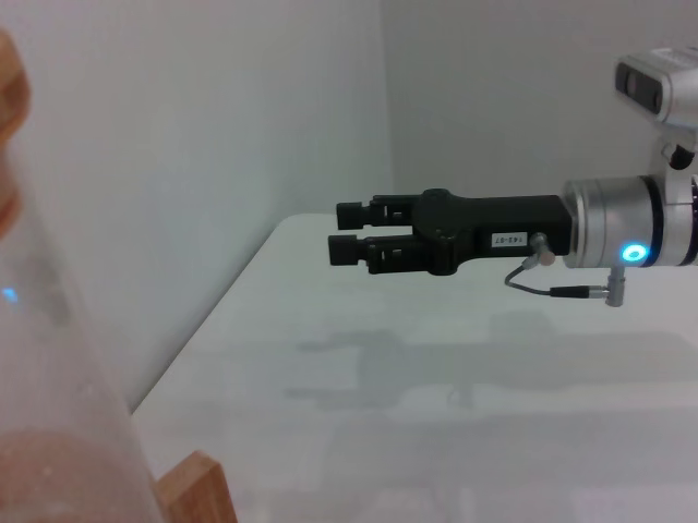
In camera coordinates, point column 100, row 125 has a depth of 0.459m.
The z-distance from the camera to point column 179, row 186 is 0.553m.
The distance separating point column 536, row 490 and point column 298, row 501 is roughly 0.140m.
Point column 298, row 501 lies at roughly 0.401m from the camera.
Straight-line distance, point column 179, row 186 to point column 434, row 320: 0.238m.
